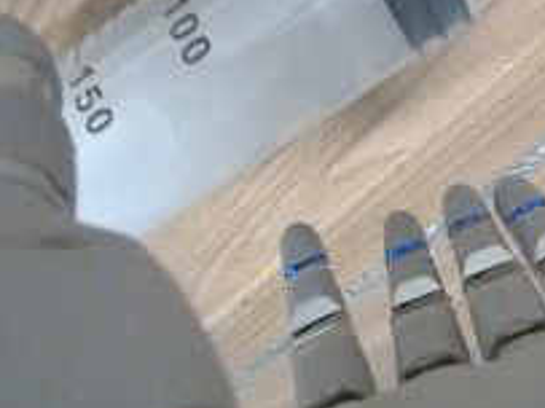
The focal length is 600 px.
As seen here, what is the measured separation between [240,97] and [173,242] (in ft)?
0.51

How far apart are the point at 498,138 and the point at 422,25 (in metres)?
0.16

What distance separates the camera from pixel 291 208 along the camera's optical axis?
0.961 ft

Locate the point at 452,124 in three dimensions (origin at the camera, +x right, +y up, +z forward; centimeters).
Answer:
(8.2, 3.3, 26.2)

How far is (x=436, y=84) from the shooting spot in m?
0.24

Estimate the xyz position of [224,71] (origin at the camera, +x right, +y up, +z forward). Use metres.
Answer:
(-0.010, 0.029, 0.151)

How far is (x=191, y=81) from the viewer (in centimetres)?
15.4

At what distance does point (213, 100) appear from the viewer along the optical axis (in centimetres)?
15.6

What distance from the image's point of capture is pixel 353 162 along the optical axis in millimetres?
272

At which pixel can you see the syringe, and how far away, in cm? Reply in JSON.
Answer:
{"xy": [253, 14], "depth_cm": 14.4}

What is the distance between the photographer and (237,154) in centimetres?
16.8

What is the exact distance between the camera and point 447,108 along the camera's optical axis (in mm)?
252

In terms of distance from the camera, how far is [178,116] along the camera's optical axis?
0.16m
